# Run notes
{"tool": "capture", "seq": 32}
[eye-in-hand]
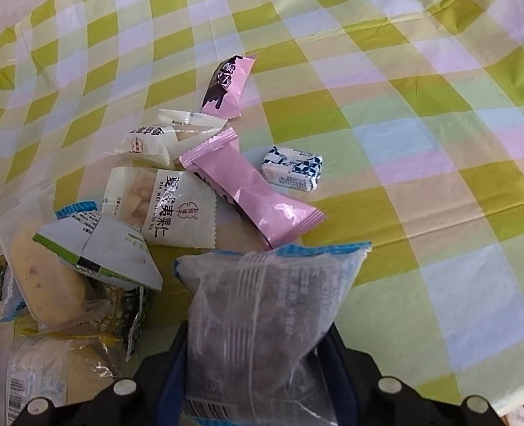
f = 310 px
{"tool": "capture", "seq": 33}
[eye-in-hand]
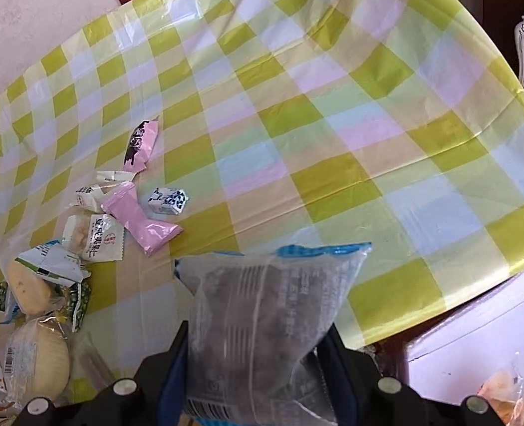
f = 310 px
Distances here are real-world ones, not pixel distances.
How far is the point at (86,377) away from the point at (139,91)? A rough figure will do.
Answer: ~43cm
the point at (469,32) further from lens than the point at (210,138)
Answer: No
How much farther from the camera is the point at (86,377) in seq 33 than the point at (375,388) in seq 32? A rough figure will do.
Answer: 12cm
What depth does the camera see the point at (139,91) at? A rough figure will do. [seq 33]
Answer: ~46cm
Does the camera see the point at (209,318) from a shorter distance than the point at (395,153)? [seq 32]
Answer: Yes
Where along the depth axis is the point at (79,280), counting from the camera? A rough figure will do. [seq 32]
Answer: ~14cm
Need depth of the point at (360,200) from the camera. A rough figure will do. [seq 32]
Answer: ~17cm
